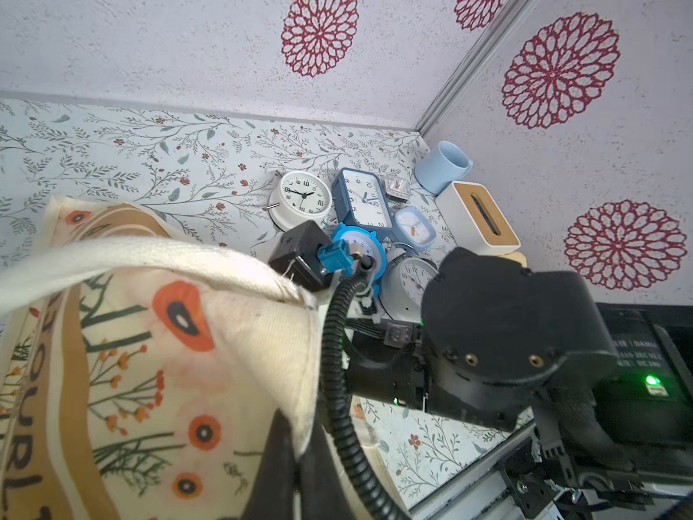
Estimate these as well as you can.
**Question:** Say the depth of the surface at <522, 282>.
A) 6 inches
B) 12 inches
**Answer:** A)

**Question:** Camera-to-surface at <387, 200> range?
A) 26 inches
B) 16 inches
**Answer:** A)

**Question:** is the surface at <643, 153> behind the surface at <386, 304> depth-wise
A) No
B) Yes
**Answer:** B)

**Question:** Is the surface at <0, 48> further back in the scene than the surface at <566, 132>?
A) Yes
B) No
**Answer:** B)

